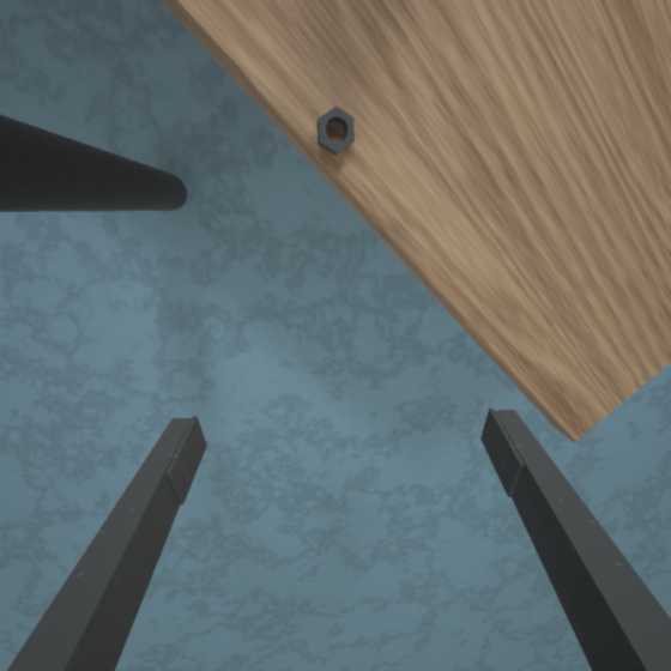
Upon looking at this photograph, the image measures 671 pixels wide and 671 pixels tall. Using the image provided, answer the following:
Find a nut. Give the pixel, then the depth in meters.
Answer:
(345, 125), 0.185 meters

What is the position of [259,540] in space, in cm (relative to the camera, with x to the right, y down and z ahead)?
(-29.8, 80.4, 131.6)

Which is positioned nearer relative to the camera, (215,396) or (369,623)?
(215,396)

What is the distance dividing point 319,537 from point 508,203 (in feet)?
4.809

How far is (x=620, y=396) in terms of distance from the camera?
0.299 meters

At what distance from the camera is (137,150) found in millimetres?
816

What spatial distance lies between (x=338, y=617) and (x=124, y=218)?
183.8cm

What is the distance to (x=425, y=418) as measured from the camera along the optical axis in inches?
48.85

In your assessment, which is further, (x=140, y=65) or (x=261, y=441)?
(x=261, y=441)

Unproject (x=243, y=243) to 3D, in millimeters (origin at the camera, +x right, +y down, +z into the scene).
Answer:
(-253, -253, 929)

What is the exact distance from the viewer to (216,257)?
92.9 centimetres

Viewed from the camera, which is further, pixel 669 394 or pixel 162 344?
pixel 669 394

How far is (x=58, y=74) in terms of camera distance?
745 millimetres

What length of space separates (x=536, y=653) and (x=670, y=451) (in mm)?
1449

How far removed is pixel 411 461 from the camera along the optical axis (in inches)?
51.26

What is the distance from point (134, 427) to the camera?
3.493ft

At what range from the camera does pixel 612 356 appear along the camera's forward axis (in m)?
0.282

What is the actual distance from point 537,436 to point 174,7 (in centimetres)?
160.3
